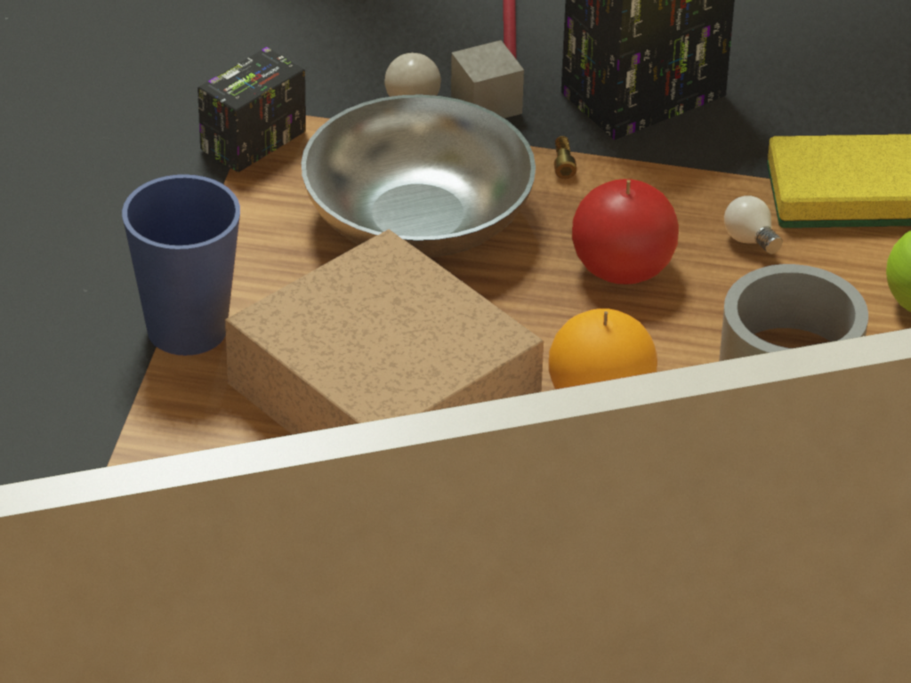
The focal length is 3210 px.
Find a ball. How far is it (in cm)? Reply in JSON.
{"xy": [412, 76], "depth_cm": 226.6}
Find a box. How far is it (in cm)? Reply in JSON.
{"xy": [252, 109], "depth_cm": 221.0}
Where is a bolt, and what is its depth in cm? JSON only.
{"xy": [564, 159], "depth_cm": 222.6}
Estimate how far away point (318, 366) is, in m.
1.999
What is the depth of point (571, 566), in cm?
158.5
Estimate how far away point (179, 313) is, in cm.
205.9
